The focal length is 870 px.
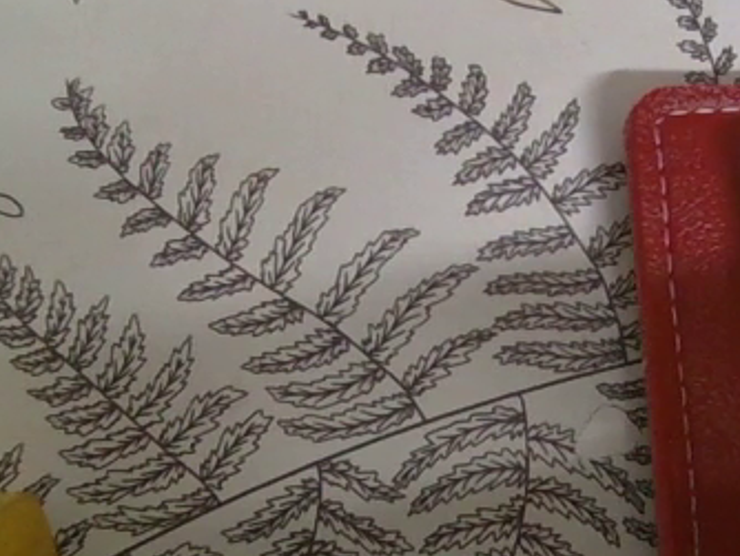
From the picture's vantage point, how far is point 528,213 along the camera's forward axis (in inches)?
3.96

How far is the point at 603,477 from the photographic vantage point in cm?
10.0

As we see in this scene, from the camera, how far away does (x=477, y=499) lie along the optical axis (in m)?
0.10

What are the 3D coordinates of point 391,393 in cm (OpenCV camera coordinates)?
(0.3, 1.3, 10.1)

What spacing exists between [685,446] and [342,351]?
0.04 meters

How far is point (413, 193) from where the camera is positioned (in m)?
0.10

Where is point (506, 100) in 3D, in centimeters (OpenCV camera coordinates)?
(1.6, -2.1, 10.1)

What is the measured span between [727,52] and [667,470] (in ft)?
0.17

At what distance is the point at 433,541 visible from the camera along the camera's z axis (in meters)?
0.10

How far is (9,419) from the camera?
10.3 cm

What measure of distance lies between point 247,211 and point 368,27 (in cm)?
2.6

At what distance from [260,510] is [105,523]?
1.7 cm

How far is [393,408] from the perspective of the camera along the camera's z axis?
101 millimetres

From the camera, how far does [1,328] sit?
0.339 ft

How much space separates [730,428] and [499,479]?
27 millimetres

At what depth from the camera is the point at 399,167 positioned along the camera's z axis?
0.333 feet

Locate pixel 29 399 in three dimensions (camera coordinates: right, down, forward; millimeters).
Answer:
(-38, 14, 103)

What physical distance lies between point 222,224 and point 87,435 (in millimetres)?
28
